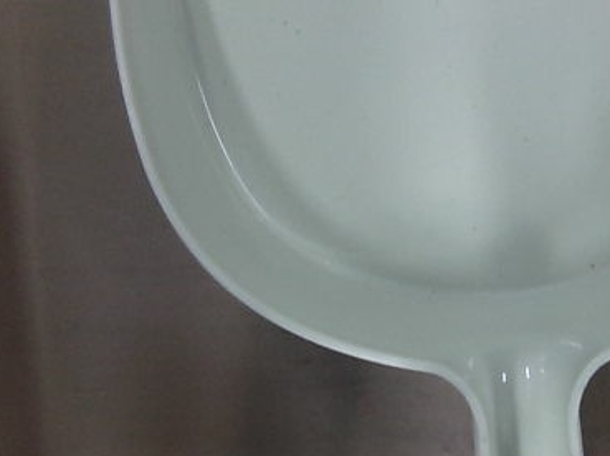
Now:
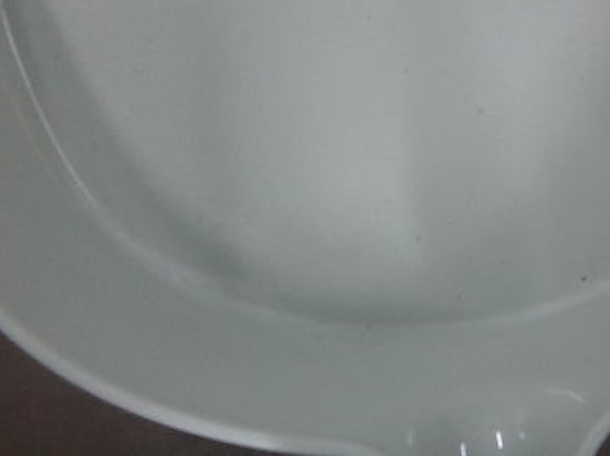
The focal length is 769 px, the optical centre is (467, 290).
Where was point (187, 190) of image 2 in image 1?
[311, 184]
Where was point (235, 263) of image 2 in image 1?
[342, 239]
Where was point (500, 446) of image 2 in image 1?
[527, 377]
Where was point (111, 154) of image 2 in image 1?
[258, 155]
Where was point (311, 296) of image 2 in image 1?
[394, 266]
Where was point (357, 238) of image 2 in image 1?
[430, 227]
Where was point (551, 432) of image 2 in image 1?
[562, 365]
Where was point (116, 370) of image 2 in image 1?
[282, 307]
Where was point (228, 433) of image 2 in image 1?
[356, 351]
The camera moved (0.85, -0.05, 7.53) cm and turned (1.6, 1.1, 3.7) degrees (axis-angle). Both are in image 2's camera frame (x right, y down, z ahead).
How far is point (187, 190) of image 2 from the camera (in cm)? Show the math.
In image 1: (311, 184)
Lens distortion: small
Without the rotation = (311, 184) rotated by (-1.6, -1.1, -3.7) degrees = (290, 216)
Parallax in x = 290 - 187 = 103 px
Pixels from centre = 290 - 467 = -177 px
Depth = (focal length · move right - pixels from centre · move ahead) / parallax = (769 · 0.85 - (-177) · 7.53) / 103 = (653.65 - (-1332.81)) / 103 = 1986.46 / 103 = 19.3 cm
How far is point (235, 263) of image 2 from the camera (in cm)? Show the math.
In image 1: (342, 239)
Lens distortion: small
Without the rotation = (342, 239) rotated by (-1.6, -1.1, -3.7) degrees = (325, 269)
Parallax in x = 325 - 235 = 90 px
Pixels from centre = 325 - 467 = -142 px
Depth = (focal length · move right - pixels from centre · move ahead) / parallax = (769 · 0.85 - (-142) · 7.53) / 90 = (653.65 - (-1069.26)) / 90 = 1722.91 / 90 = 19.1 cm
